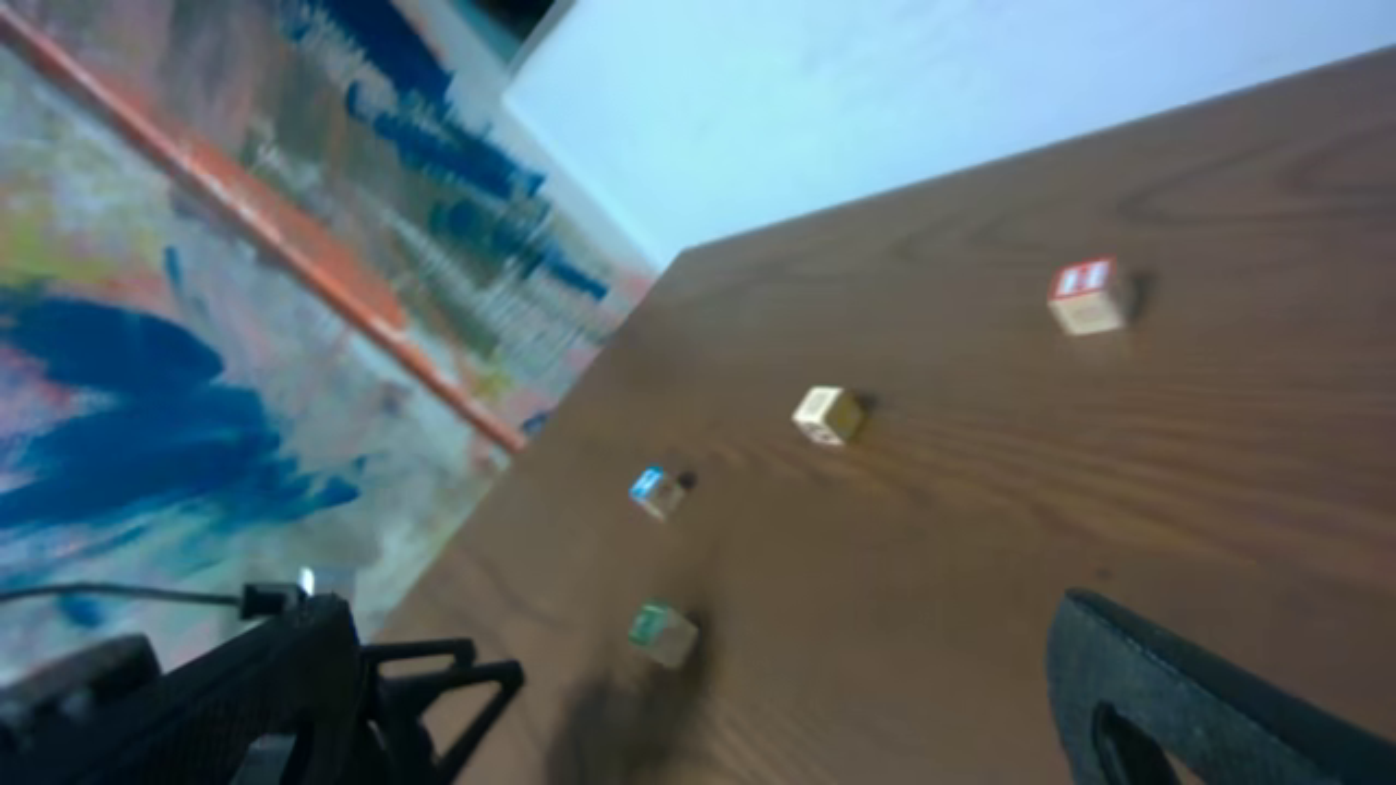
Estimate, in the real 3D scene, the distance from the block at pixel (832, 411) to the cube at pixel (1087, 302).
I'd say 17.0 cm.
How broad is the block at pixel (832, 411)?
It measures about 3.9 cm.
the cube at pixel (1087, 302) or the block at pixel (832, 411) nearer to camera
The cube is closer to the camera.
